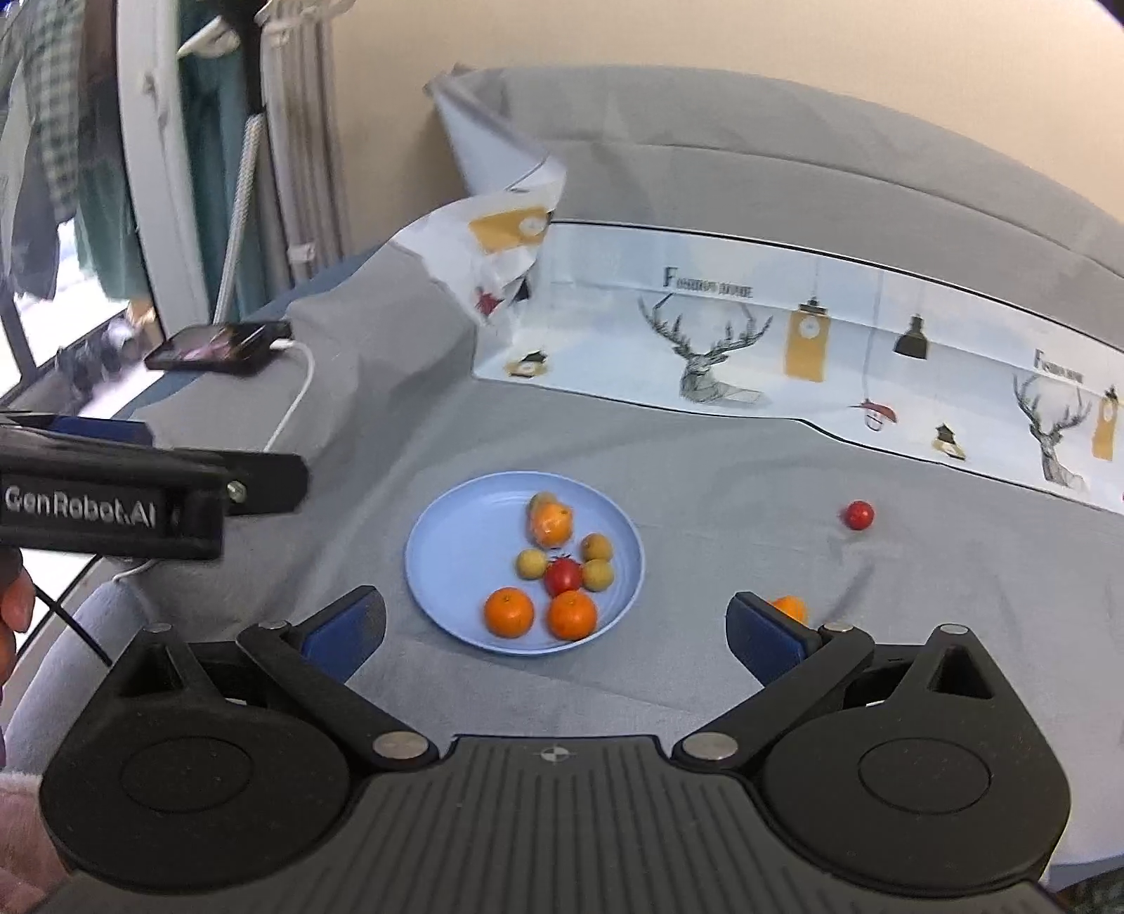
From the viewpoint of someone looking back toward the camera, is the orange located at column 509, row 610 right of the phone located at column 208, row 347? No.
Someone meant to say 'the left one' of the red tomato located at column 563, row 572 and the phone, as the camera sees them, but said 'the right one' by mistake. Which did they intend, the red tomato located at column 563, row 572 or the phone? The phone.
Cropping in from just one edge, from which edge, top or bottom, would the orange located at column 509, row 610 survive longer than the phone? Top.
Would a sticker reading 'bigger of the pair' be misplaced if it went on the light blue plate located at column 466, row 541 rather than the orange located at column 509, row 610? No.
